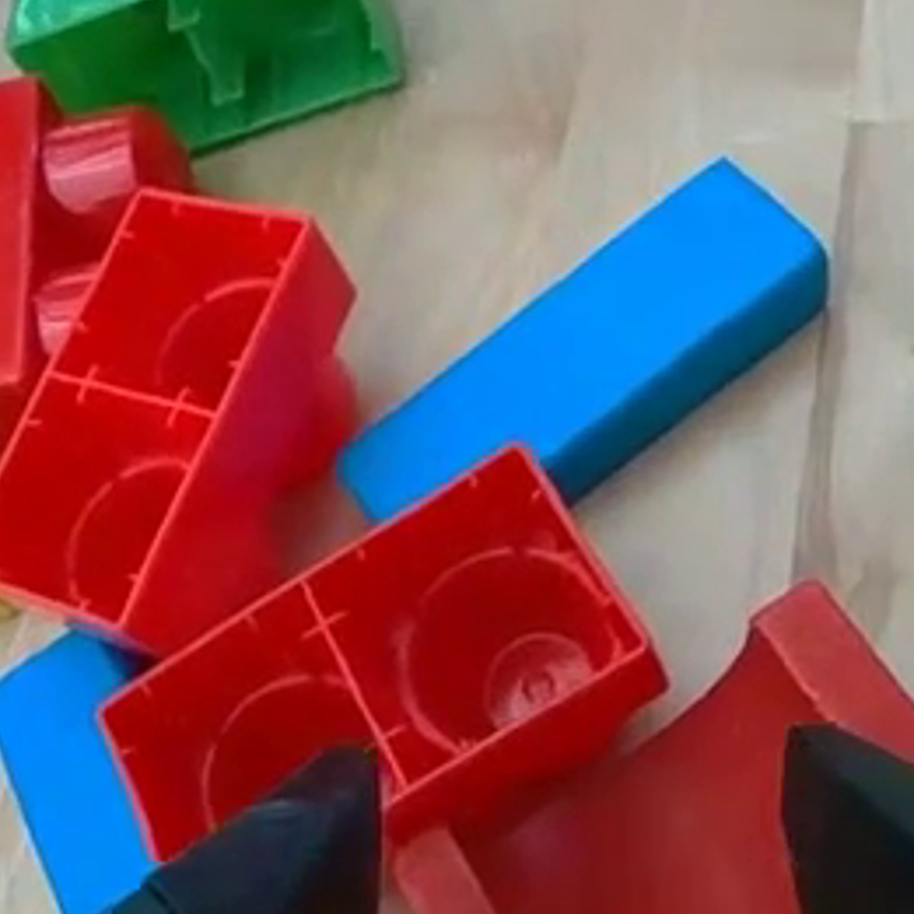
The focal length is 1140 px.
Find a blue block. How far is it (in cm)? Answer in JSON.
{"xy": [684, 299], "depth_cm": 16.0}
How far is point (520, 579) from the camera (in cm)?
14.6
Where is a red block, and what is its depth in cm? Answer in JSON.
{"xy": [453, 649], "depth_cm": 14.9}
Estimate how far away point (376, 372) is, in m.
0.189
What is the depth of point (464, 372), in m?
0.167
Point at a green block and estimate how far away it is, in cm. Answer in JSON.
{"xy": [243, 47], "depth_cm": 20.6}
